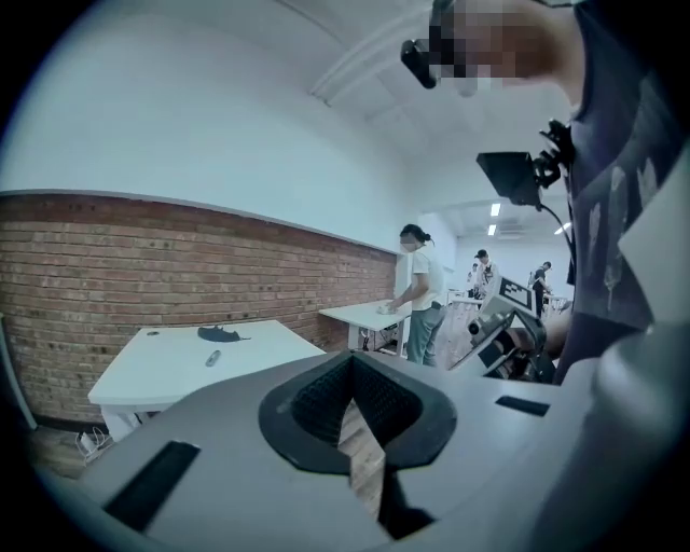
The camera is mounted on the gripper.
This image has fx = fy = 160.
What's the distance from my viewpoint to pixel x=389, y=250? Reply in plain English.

It's 199 cm away.

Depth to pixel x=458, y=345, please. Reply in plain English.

I'd estimate 214 cm.

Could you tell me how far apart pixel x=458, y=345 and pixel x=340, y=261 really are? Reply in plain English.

My estimate is 227 cm.

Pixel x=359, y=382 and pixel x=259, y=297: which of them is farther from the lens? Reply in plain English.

I think pixel x=259, y=297.

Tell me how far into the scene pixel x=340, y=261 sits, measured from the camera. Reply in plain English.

154 cm or so.

